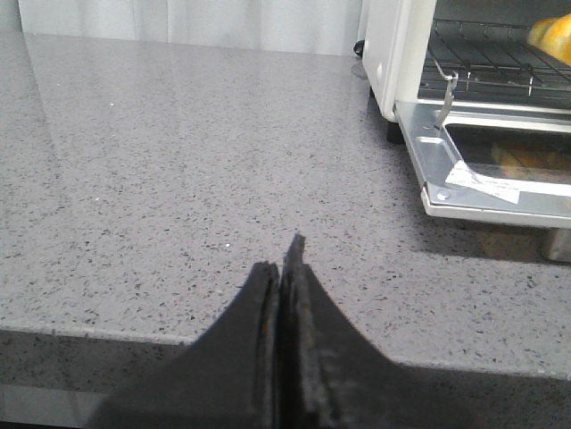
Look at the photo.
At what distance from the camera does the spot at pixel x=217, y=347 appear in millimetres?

74

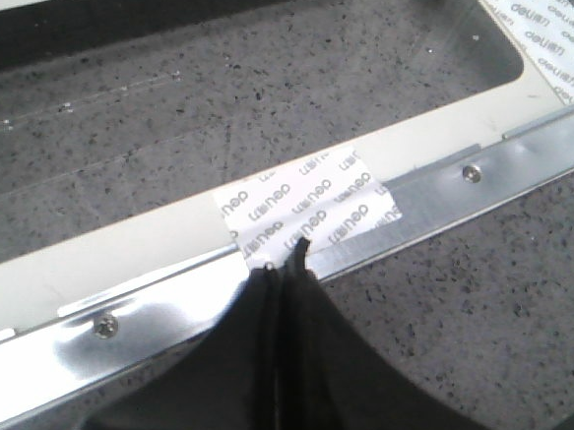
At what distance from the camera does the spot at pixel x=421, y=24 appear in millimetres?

235

